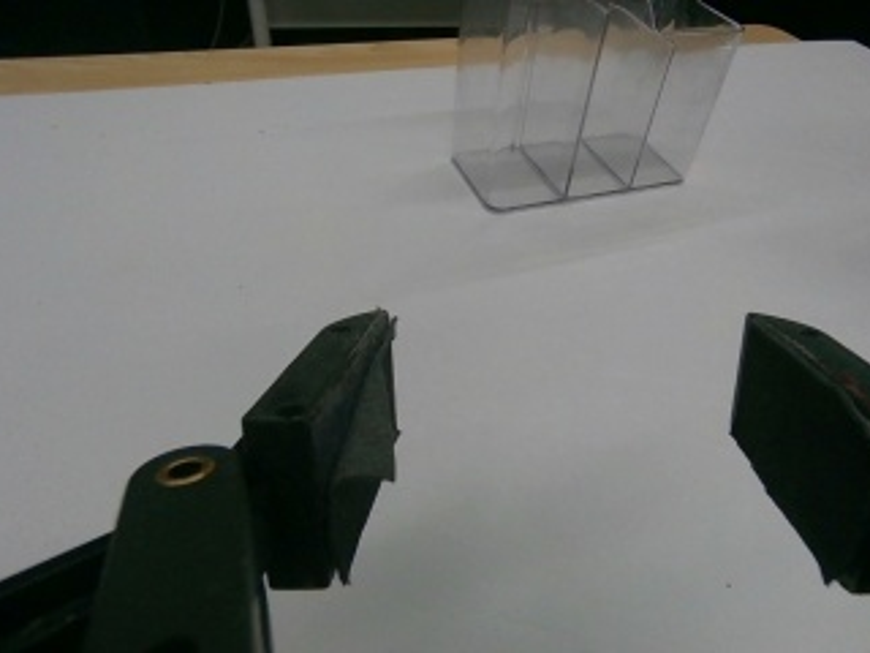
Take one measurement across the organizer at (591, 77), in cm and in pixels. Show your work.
True size ~ 13.2 cm
Opposite edges: (458, 104), (713, 104)
Size in pixels = 713 - 458 = 255 px
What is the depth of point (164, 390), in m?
0.200
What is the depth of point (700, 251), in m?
0.300
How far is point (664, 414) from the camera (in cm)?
22.4
